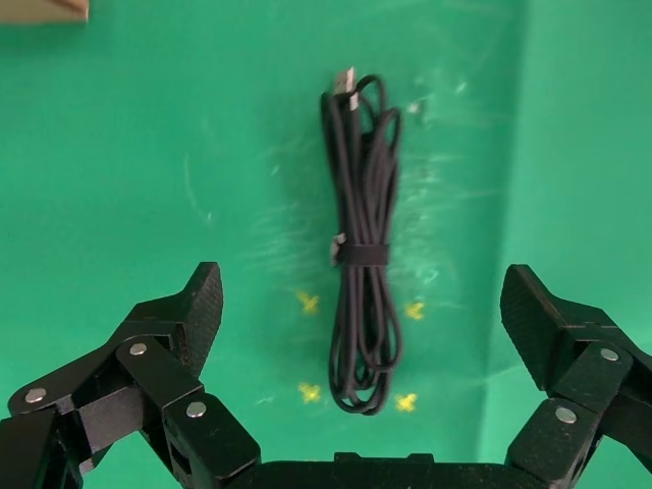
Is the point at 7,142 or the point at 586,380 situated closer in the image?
the point at 586,380

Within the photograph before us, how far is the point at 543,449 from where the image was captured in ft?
0.244

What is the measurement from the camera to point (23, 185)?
27.3 cm

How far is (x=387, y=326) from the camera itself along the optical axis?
0.259 meters

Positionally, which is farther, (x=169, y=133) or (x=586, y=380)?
(x=169, y=133)

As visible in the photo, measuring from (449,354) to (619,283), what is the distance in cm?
10.5

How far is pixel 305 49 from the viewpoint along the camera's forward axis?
0.792 ft

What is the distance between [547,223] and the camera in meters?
0.247

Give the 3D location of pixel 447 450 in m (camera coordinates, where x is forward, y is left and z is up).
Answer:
(0.281, -0.078, -0.133)

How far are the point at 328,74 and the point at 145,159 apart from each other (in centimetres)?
11.7

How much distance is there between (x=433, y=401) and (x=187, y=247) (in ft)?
0.590

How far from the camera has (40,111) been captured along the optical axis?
0.863ft

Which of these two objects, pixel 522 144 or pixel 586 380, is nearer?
pixel 586 380

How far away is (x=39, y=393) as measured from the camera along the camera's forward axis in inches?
3.67

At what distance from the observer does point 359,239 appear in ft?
0.803

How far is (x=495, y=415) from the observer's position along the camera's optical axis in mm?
273

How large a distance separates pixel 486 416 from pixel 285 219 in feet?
0.574

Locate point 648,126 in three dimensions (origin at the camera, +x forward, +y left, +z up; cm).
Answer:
(23.1, -17.3, 6.3)

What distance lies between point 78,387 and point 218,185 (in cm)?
17.8

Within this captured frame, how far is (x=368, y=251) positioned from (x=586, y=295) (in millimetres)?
131

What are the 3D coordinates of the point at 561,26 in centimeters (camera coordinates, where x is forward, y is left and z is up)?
(22.6, -12.2, 11.3)
